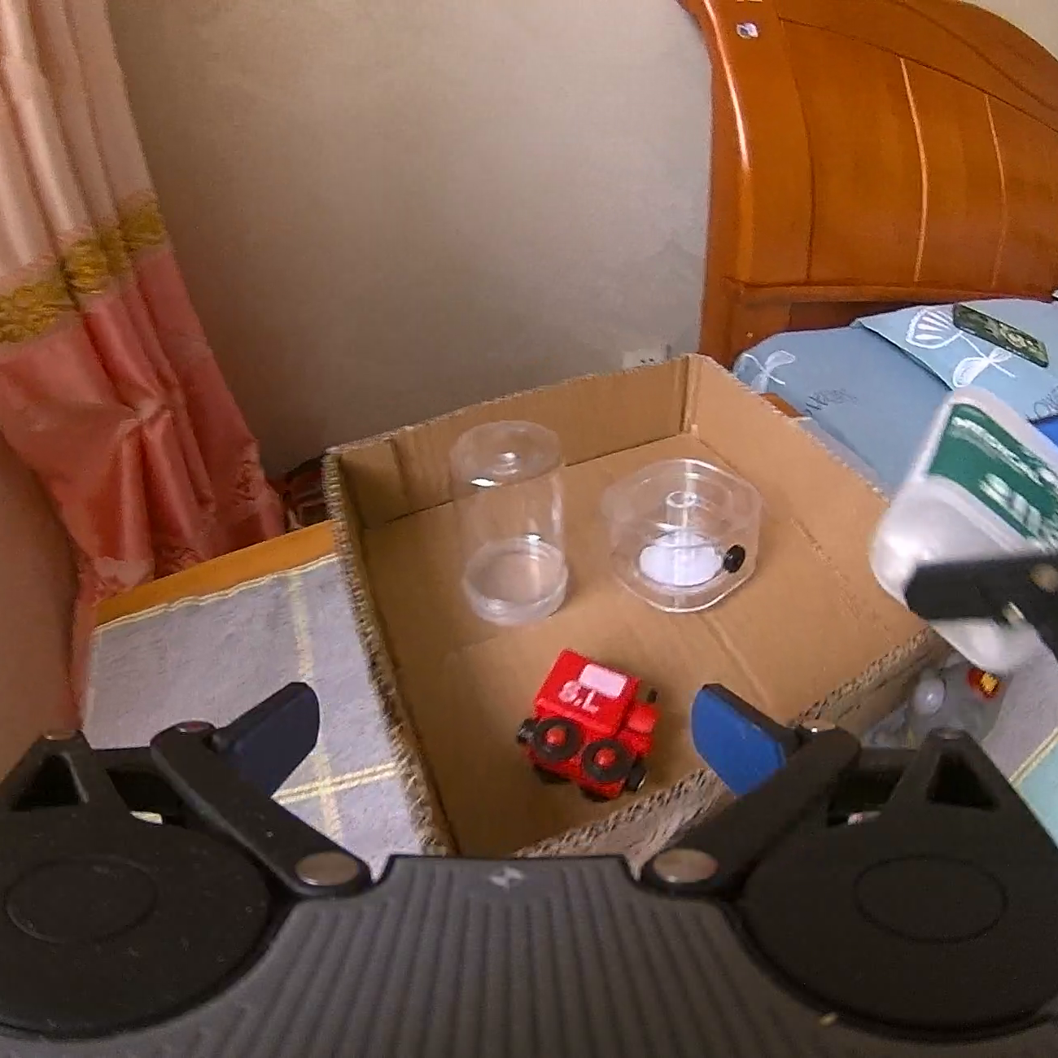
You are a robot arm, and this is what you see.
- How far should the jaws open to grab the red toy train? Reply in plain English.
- The width across the red toy train works out to 50 mm.
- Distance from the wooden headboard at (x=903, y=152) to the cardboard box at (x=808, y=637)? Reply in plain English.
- Measured point to point, the cardboard box at (x=808, y=637) and the wooden headboard at (x=903, y=152) are 850 mm apart.
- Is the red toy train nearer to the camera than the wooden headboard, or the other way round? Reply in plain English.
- Of the wooden headboard and the red toy train, the shallower in depth is the red toy train.
